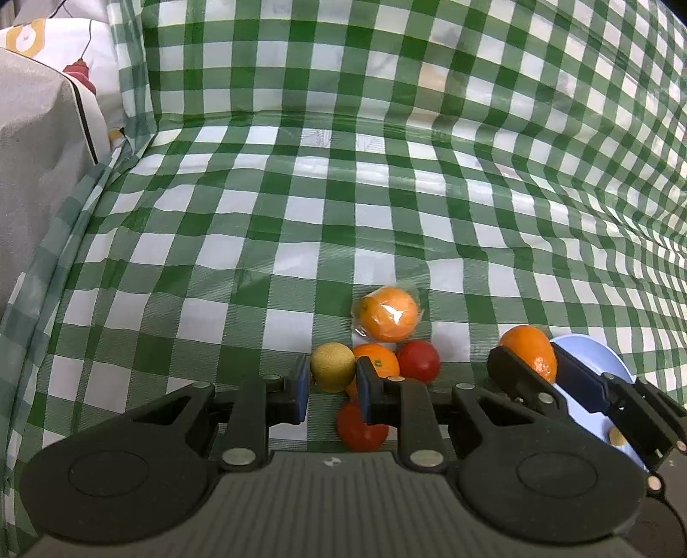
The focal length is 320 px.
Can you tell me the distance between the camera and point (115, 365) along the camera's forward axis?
175mm

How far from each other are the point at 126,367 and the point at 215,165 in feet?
0.69

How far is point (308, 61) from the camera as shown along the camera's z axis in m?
0.29

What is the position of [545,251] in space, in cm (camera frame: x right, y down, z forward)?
(22.6, -3.8, 28.8)

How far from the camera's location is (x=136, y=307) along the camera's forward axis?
0.20 m

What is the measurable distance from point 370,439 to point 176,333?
0.472 feet

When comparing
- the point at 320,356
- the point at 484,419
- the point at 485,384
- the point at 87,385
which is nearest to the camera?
the point at 484,419

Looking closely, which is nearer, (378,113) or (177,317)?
(177,317)

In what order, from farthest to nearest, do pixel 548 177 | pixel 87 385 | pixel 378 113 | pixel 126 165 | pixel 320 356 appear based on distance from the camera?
pixel 548 177
pixel 378 113
pixel 126 165
pixel 87 385
pixel 320 356

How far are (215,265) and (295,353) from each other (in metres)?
0.09

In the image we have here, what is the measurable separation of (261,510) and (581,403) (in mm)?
164

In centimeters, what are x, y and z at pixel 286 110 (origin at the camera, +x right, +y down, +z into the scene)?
(-5.7, -20.5, 33.0)

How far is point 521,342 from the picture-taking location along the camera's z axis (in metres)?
0.14

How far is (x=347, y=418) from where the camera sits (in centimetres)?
17.9

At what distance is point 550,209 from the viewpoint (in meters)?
0.32

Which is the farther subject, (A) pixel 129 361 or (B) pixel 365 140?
(B) pixel 365 140

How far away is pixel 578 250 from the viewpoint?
0.981 feet

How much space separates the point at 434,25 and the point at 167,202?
1.091 ft

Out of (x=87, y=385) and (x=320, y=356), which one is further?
(x=87, y=385)

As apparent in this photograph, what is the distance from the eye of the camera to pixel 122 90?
0.23m

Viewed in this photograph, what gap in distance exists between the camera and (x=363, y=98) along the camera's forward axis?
32.1 cm

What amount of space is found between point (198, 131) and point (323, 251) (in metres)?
0.23

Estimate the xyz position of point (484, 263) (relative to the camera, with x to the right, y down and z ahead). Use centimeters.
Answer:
(13.6, -2.1, 26.6)
